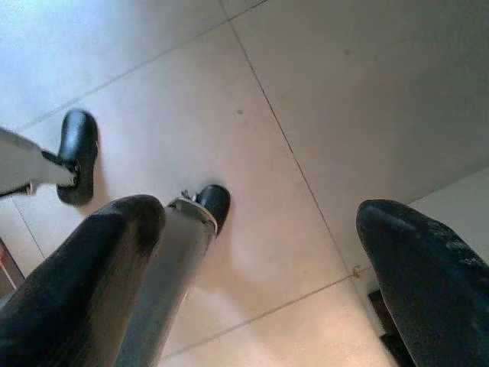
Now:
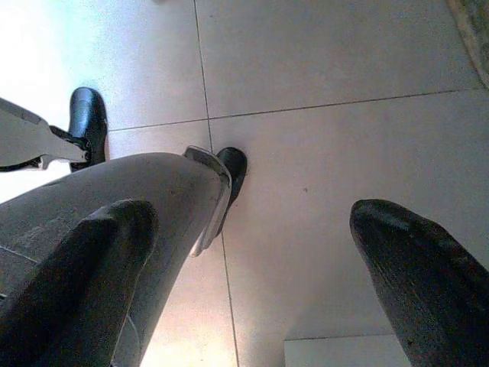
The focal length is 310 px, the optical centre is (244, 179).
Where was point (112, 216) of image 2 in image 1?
on the gripper
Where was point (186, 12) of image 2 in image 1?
out of view
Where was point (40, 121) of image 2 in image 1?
moved
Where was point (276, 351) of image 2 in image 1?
hidden
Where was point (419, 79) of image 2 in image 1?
out of view
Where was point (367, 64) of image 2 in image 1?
out of view
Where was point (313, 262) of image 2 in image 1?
[376, 106]
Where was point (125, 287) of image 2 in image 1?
on the gripper
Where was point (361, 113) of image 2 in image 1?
out of view
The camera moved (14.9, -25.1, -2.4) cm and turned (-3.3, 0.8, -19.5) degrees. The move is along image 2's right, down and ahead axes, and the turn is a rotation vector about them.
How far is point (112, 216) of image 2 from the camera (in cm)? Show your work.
Same point in image 1: it moves with the camera, so can't triangulate
Depth ≈ 8.1 cm
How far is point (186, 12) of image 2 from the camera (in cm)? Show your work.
Same point in image 1: out of view, so can't triangulate
Depth ≈ 59.3 cm
